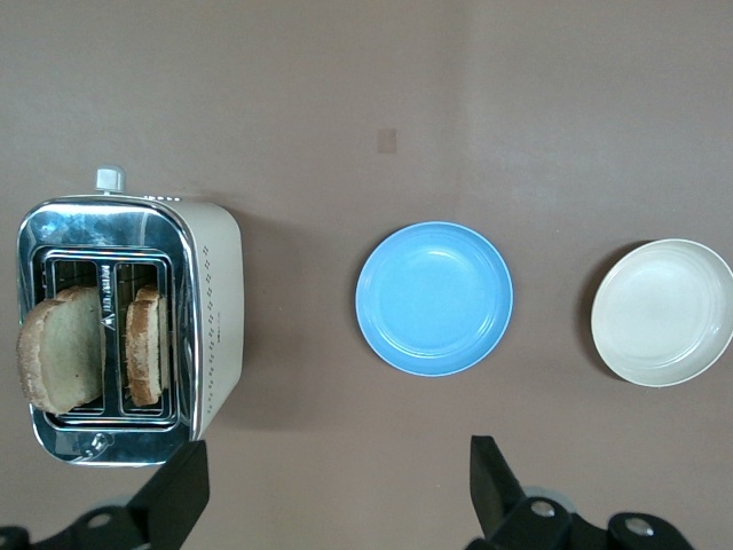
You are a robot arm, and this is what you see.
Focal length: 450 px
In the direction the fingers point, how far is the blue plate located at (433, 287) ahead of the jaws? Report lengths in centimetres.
40.8
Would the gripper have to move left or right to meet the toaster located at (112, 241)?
left
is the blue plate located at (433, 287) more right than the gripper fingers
Yes
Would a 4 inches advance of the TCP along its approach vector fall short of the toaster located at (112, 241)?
Yes
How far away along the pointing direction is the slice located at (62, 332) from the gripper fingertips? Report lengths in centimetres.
20.4
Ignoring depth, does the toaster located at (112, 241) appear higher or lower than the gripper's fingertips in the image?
Higher
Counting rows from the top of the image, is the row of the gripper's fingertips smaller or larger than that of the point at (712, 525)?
Smaller
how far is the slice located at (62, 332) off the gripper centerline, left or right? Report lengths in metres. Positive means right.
-0.247
